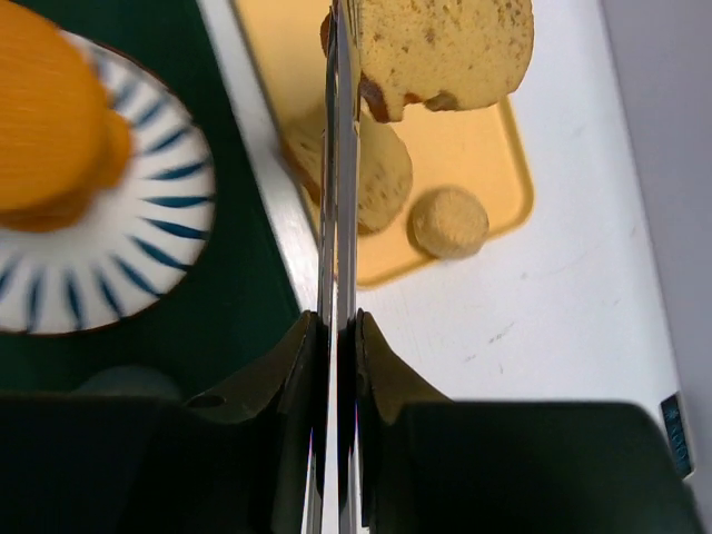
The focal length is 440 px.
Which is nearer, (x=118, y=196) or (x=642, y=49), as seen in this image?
(x=118, y=196)

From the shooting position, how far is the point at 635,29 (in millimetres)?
439

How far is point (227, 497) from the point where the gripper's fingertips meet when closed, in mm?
96

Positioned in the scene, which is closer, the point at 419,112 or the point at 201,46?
the point at 201,46

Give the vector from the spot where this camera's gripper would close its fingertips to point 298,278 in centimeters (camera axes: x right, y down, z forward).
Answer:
(-4.2, -1.2, 21.9)

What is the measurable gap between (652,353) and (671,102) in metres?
0.277

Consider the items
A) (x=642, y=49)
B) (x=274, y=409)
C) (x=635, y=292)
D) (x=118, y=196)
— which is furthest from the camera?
(x=635, y=292)

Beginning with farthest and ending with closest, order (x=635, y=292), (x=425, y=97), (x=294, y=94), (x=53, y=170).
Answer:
(x=635, y=292) → (x=294, y=94) → (x=53, y=170) → (x=425, y=97)

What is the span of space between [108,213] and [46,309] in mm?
78

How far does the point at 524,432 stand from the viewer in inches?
1.27

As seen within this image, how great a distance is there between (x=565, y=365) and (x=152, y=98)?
0.461 meters

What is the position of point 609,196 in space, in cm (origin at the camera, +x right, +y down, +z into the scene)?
(27.7, -8.5, 47.3)

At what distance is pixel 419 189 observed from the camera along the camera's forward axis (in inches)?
15.63

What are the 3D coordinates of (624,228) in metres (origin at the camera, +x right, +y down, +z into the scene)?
(0.300, -0.050, 0.483)

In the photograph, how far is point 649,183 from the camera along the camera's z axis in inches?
18.81

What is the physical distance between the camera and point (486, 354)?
43.2 centimetres

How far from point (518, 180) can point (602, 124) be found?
0.428 feet

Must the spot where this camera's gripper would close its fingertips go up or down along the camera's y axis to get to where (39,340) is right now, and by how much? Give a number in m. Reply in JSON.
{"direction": "down", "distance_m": 0.030}

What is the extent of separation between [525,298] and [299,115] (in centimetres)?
28.3

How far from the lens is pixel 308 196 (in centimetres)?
36.0

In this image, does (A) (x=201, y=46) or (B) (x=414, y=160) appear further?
(B) (x=414, y=160)

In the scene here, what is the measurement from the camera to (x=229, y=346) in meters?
0.333

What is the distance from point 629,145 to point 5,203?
0.559 metres

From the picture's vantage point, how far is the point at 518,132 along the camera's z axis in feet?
1.371

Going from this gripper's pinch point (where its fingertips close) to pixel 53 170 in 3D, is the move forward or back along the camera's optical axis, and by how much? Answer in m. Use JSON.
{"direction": "forward", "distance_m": 0.069}

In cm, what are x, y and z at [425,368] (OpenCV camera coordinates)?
(6.5, 9.0, 41.1)

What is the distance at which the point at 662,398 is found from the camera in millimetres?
516
